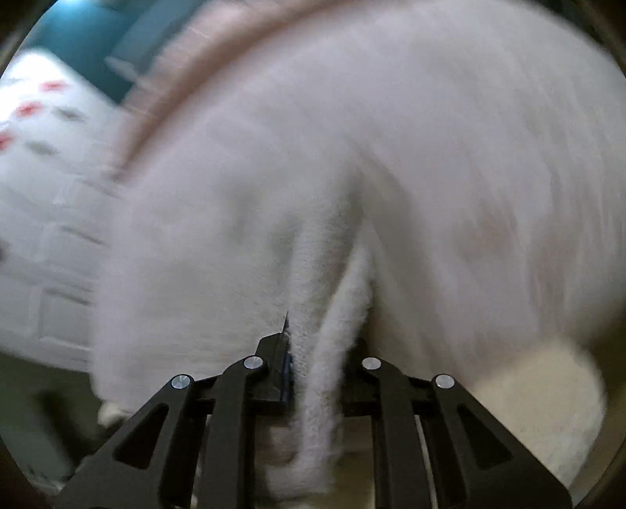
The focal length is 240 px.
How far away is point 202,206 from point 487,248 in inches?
13.81

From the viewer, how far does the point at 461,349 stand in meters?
0.129

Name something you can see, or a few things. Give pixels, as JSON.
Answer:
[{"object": "white door", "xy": [50, 273]}, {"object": "garment", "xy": [328, 322]}]

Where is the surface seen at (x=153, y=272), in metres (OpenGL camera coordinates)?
(-0.273, -0.029, -0.347)

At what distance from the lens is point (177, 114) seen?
66.7 cm

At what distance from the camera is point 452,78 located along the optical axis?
0.196m

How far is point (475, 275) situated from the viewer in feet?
0.456

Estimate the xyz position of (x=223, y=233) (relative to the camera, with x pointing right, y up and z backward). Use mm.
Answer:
(-105, 27, -271)

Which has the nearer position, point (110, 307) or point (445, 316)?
point (445, 316)

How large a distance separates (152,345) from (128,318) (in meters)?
0.135

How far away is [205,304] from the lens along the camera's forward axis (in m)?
0.246

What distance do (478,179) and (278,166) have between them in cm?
21.4

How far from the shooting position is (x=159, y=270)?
337mm

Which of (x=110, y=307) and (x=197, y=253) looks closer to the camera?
(x=197, y=253)

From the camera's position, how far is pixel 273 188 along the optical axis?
257mm

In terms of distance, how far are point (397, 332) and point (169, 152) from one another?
697mm

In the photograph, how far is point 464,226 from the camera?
0.152 metres
